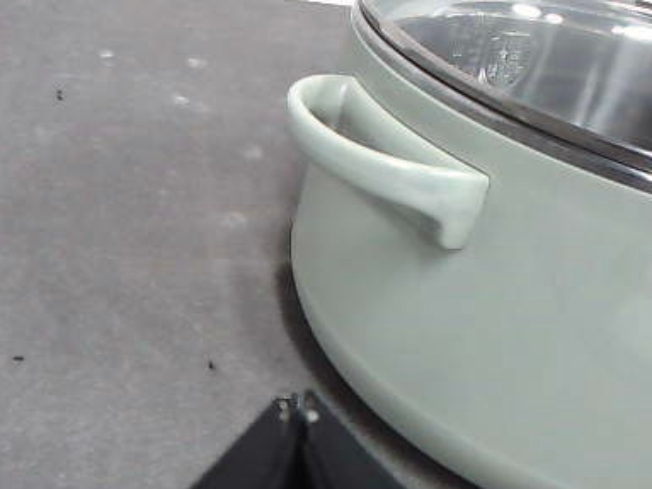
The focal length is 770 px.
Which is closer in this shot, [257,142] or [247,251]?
[247,251]

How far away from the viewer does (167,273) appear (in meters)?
0.37

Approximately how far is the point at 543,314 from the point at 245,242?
19.7 cm

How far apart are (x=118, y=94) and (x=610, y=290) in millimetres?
382

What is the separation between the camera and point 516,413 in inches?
9.95

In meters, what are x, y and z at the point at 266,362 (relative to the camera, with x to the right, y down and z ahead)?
(-0.026, 0.051, 0.330)

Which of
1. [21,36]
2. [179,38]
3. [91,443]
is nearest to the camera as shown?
[91,443]

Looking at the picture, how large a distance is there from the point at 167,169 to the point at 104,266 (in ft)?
0.33

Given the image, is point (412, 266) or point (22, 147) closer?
point (412, 266)

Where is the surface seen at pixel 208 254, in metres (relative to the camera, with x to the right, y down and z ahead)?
(-0.059, 0.005, 0.384)

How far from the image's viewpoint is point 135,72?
0.55 meters

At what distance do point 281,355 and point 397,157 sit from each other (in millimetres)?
123

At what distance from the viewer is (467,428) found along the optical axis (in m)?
0.27

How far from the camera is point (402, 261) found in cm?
26.0

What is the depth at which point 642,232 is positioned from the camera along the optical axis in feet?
0.70

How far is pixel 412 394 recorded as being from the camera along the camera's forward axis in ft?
0.90

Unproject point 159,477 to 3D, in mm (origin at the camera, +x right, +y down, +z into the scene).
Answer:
(-59, 83, 272)

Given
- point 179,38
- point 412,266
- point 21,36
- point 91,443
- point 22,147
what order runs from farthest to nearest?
1. point 179,38
2. point 21,36
3. point 22,147
4. point 91,443
5. point 412,266

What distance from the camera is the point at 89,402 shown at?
0.29m

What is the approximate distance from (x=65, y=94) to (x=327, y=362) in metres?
0.28

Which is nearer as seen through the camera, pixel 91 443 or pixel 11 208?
pixel 91 443

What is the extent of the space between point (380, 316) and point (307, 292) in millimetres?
55

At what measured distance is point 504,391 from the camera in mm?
252
